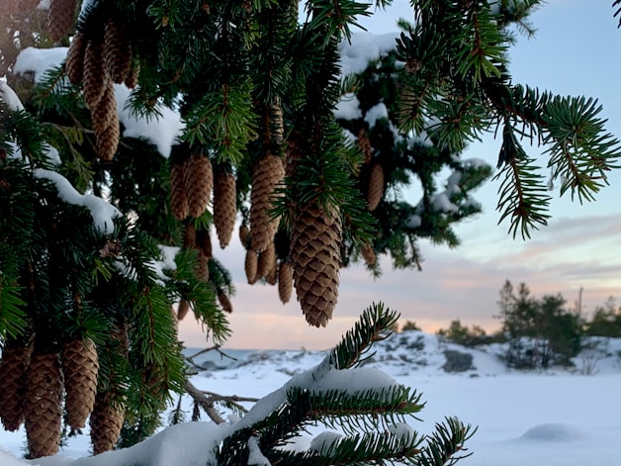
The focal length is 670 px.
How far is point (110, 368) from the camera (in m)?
0.859
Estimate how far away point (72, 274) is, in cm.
80.9
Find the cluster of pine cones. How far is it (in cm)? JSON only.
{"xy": [24, 386], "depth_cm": 78.1}
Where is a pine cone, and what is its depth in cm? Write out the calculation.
Location: (316, 262)
Opposite edges: (313, 202), (317, 326)
Apparent size = sqrt((317 - 313)^2 + (326 - 202)^2) = 124 px
True size: about 10.7 cm
Distance = focal length * true size / apparent size = 670 * 10.7 / 124 = 57.8 cm
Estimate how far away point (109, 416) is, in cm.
83.8
